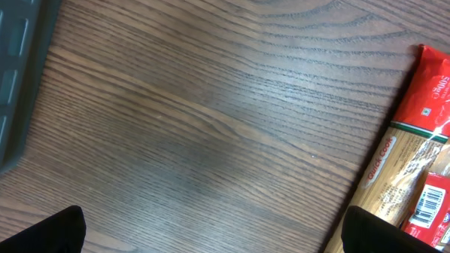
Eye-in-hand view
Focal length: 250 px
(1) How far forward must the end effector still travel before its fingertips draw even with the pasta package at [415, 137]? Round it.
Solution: 4 in
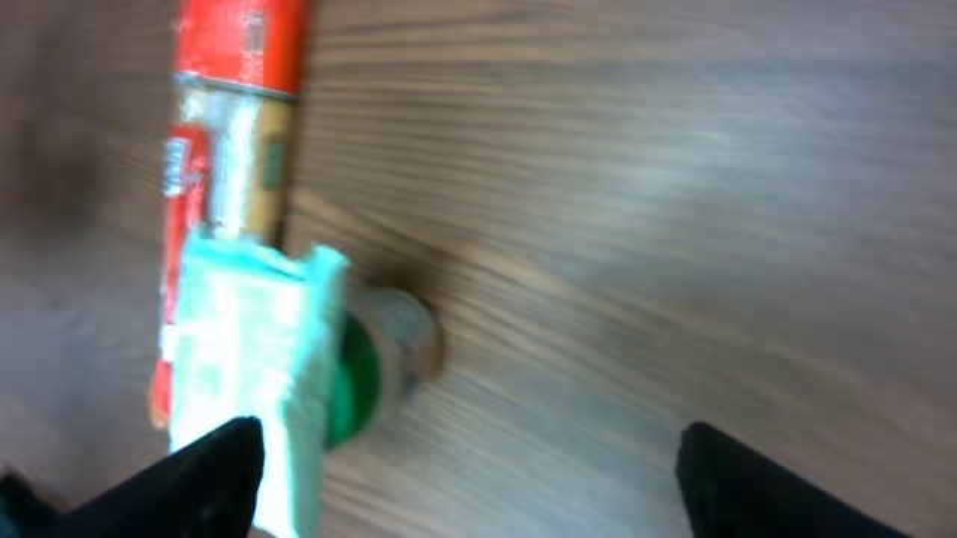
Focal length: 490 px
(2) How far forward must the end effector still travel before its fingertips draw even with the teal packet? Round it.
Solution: 3 in
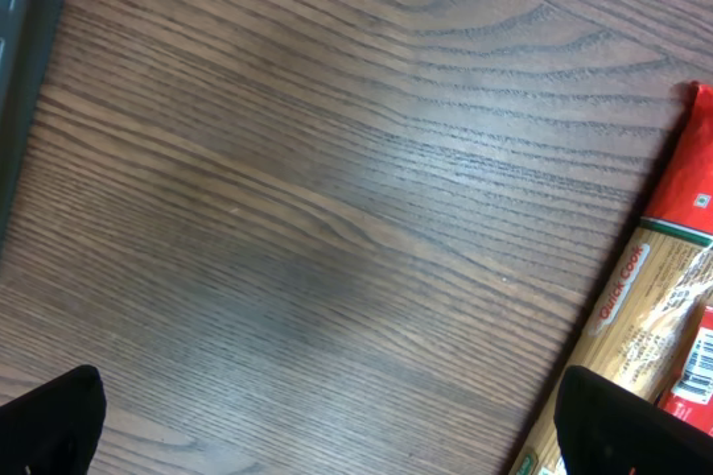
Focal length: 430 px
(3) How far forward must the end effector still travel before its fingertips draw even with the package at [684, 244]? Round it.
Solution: 4 in
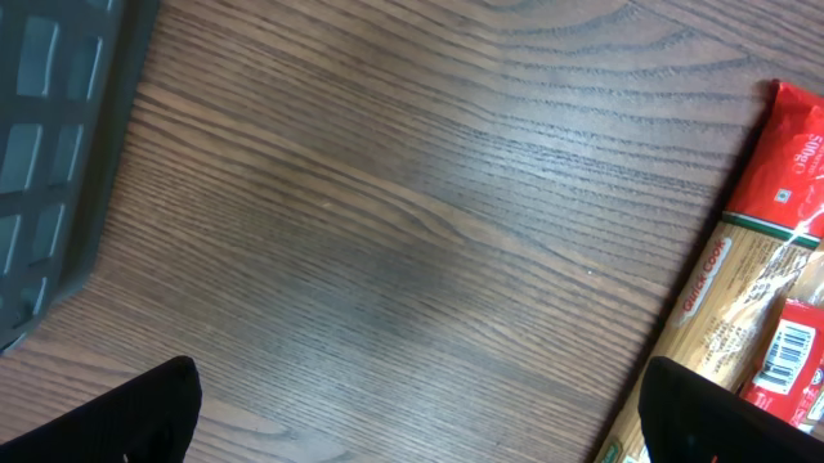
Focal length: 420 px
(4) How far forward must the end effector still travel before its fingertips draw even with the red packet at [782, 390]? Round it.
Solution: 3 in
